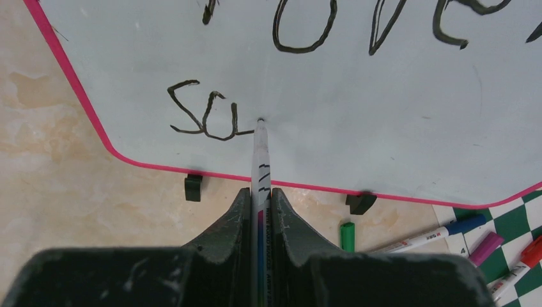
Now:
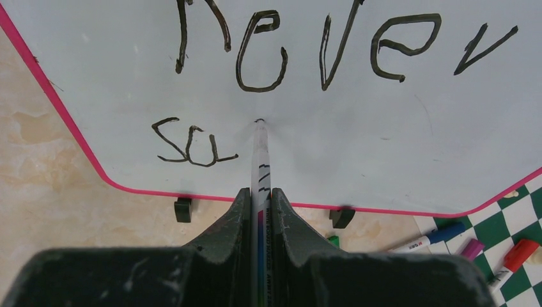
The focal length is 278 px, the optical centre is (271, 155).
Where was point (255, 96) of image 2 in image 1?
[290, 58]
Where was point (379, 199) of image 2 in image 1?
[404, 186]
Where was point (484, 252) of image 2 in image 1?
[501, 247]
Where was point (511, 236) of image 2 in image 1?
[530, 231]
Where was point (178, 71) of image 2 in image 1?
[205, 21]
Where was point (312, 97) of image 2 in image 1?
[356, 63]
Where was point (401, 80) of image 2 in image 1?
[463, 46]
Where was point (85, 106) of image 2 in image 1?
[93, 61]
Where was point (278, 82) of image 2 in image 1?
[320, 41]
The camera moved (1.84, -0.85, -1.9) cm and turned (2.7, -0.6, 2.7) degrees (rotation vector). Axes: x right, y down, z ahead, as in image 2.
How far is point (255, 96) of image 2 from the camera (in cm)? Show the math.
In image 1: (290, 58)
Lens distortion: small
Corrected for the turn = (290, 58) rotated by (-2.7, 0.6, -2.7) degrees = (288, 72)
Shift in x = 288 - 255 = 33 px
Pixels from centre = 288 - 271 = 17 px
Depth = (focal length · move right - pixels from centre · move ahead) / shift = (278 · 1.84 - 17 · (-1.9)) / 33 = (511.52 - (-32.3)) / 33 = 543.82 / 33 = 16.5 cm
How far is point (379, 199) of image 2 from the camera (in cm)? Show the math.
In image 1: (404, 186)
Lens distortion: small
Corrected for the turn = (404, 186) rotated by (-2.7, 0.6, -2.7) degrees = (410, 193)
Shift in x = 410 - 379 = 31 px
Pixels from centre = 410 - 271 = 139 px
Depth = (focal length · move right - pixels from centre · move ahead) / shift = (278 · 1.84 - 139 · (-1.9)) / 31 = (511.52 - (-264.1)) / 31 = 775.62 / 31 = 25.0 cm
